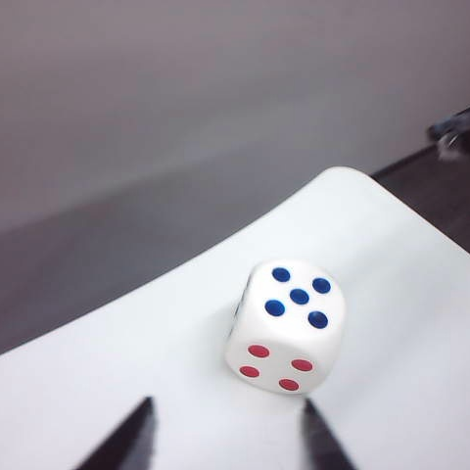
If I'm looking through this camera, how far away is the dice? 32.4 cm
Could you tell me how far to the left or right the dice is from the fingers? Right 2.1 cm
